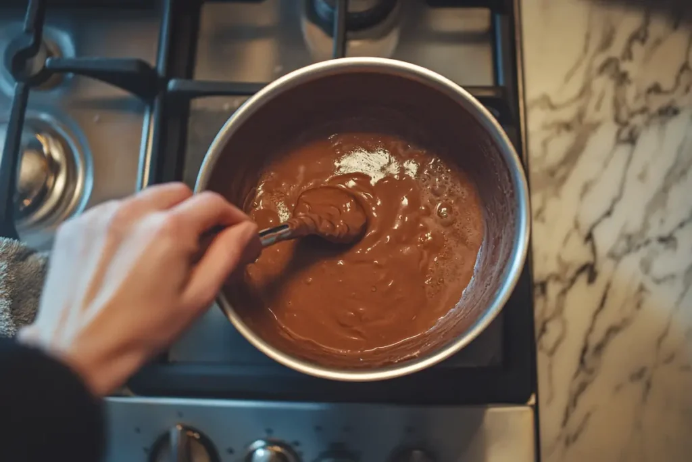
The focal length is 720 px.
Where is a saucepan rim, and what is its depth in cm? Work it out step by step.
Location: (488, 126)
Edges: (336, 60), (432, 362)
Size in the image = √((432 − 336)² + (362 − 60)²) = 317 px
Real size ≈ 16.4 cm
Distance from the camera = focal length × real size / size in the image = 720 × 16.4 / 317 = 37.2 cm
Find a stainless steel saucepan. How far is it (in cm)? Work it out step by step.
Location: (433, 124)
Edges: (267, 85), (519, 273)
Size in the image = √((519 − 267)² + (273 − 85)²) = 314 px
Real size ≈ 17.5 cm
Distance from the camera = focal length × real size / size in the image = 720 × 17.5 / 314 = 40.1 cm
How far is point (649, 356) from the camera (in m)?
0.41
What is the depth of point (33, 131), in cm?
44.4
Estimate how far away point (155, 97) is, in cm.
42.6
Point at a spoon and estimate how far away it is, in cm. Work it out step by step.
Location: (320, 218)
Edges: (259, 232), (363, 210)
Size in the image = √((363 − 259)² + (232 − 210)²) = 106 px
Real size ≈ 6.2 cm
Distance from the camera = focal length × real size / size in the image = 720 × 6.2 / 106 = 42.1 cm
